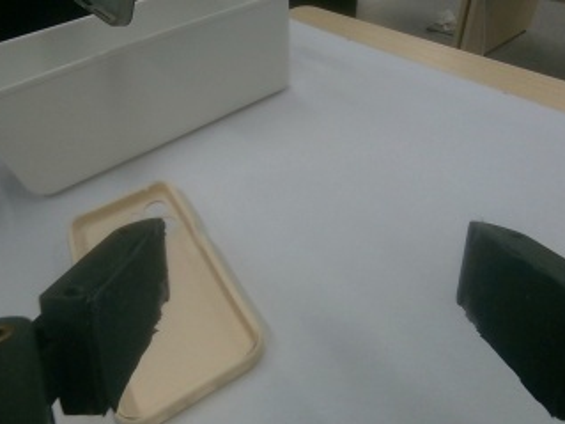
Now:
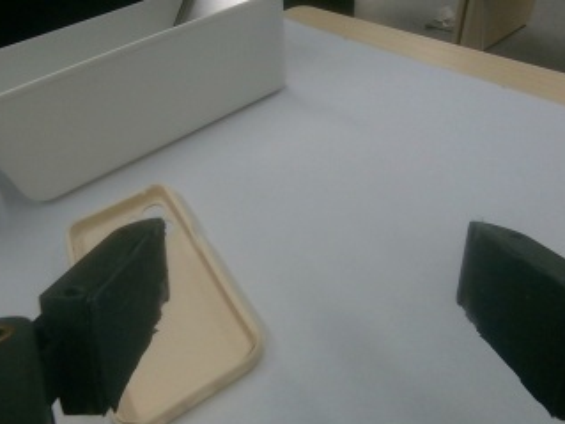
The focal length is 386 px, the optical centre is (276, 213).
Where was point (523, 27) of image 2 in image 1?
[523, 32]
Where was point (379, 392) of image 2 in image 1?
[379, 392]
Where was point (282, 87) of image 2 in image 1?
[285, 87]
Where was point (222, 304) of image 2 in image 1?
[224, 301]
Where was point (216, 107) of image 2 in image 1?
[220, 105]
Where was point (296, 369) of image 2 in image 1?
[297, 368]
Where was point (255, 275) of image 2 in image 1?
[257, 274]
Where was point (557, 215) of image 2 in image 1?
[555, 221]
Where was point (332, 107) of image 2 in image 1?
[335, 108]
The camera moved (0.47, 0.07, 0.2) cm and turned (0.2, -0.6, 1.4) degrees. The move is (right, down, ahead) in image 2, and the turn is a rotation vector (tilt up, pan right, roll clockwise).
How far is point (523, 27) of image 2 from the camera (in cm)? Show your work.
In image 1: (523, 32)
Lens distortion: small
Without the rotation = (523, 32) rotated by (-0.2, 0.6, -1.4) degrees = (524, 26)
Disparity in x = 524 - 523 = 1 px, too small to triangulate
Depth by eye ≈ 189.2 cm
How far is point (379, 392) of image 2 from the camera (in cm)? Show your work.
In image 1: (379, 392)
Lens distortion: small
Without the rotation = (379, 392) rotated by (-0.2, 0.6, -1.4) degrees = (388, 392)
Disparity in x = 388 - 379 = 9 px, too small to triangulate
Depth by eye ≈ 18.3 cm
